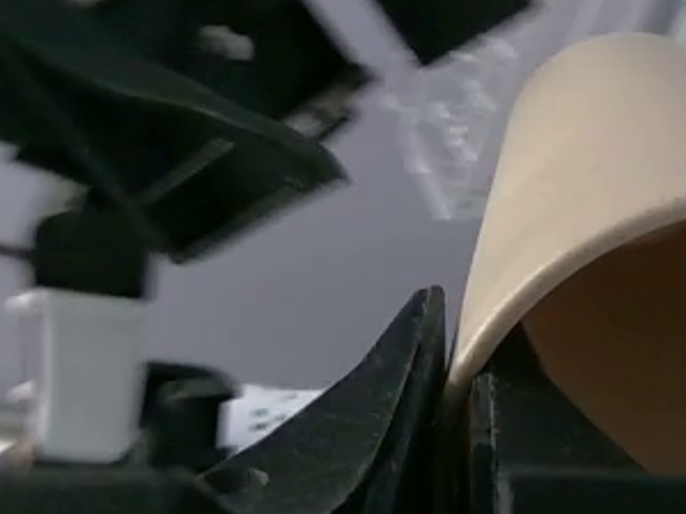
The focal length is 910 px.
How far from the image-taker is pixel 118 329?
49.1cm

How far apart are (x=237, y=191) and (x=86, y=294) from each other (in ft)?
0.677

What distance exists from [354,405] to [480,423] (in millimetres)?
14

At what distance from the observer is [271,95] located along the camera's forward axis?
335 millimetres

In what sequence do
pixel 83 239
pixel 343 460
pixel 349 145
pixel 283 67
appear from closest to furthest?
pixel 343 460
pixel 283 67
pixel 83 239
pixel 349 145

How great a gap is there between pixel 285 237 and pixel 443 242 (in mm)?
156

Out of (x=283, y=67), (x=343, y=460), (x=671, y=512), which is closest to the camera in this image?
(x=671, y=512)

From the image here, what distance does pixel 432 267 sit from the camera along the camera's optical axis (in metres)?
0.913

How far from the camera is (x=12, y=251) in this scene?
824 mm

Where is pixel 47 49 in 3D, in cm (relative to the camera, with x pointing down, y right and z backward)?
(-6.0, -8.4, -27.2)

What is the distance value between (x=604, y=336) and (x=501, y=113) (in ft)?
1.161

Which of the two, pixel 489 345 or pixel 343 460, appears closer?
pixel 343 460

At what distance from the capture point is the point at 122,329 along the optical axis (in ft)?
1.615

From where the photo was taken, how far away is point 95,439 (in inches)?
22.09

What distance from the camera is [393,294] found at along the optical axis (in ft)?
3.013

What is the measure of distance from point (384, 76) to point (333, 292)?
223mm

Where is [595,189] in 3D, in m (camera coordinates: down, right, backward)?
(-0.009, 0.032, -0.112)

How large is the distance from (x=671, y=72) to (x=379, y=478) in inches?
4.62

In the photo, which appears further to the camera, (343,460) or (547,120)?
(547,120)

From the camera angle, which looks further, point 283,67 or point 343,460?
point 283,67

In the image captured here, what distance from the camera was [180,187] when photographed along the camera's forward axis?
0.289 metres

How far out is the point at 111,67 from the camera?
0.270m

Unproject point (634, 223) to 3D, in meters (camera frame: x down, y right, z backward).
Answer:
(-0.004, 0.032, -0.096)
